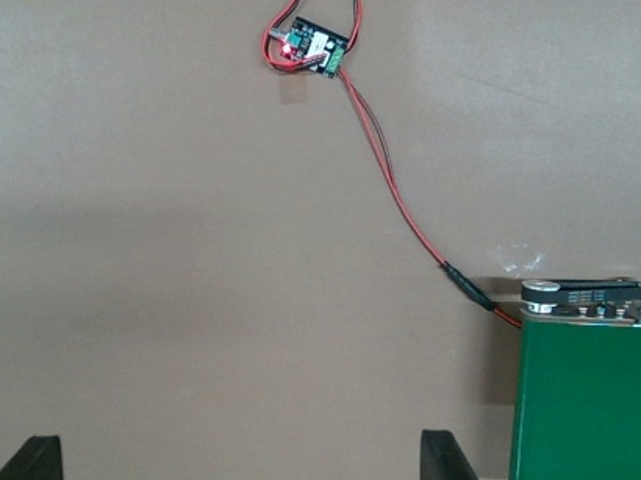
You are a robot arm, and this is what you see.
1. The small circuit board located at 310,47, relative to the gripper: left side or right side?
right
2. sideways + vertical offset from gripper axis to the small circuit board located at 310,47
right 1.3 in; up 6.8 in
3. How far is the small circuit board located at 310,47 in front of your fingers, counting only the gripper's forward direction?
13.9 in
